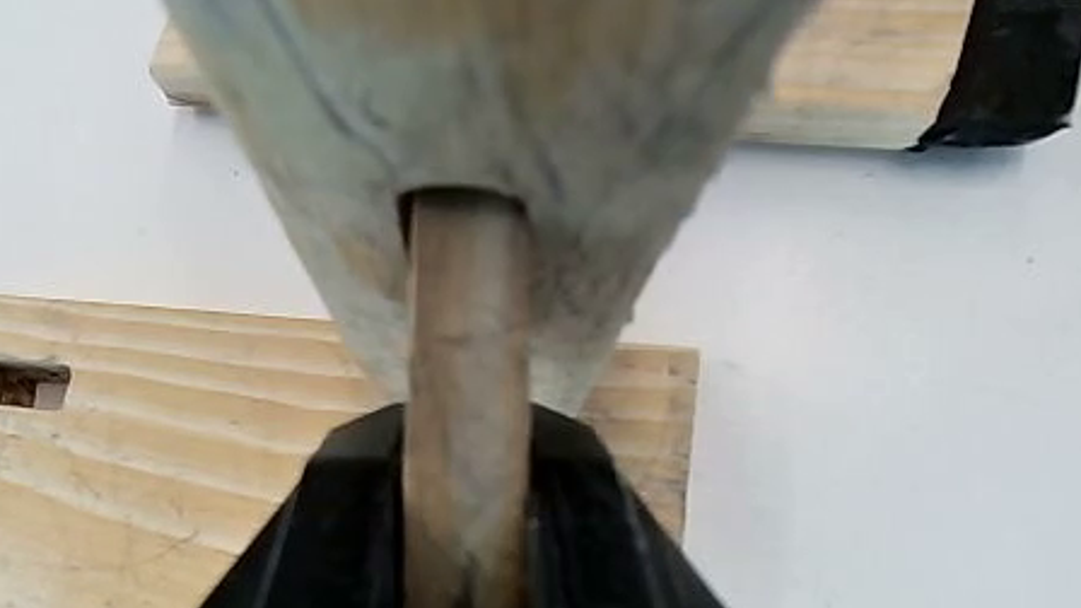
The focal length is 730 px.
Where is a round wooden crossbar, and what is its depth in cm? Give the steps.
Pixel: (469, 302)
Endpoints: (407, 528), (523, 530)
Size in pixels = sqrt((523 - 407)^2 + (530 - 528)^2) = 116 px
Real size ≈ 1.1 cm
Distance from the camera = focal length * real size / size in pixels = 730 * 1.1 / 116 = 6.9 cm
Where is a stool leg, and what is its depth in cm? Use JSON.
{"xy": [867, 63], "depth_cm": 15.5}
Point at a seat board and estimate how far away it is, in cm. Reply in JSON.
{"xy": [109, 471], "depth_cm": 16.7}
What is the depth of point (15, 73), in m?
0.22
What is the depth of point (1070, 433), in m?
0.16
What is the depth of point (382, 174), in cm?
6.6
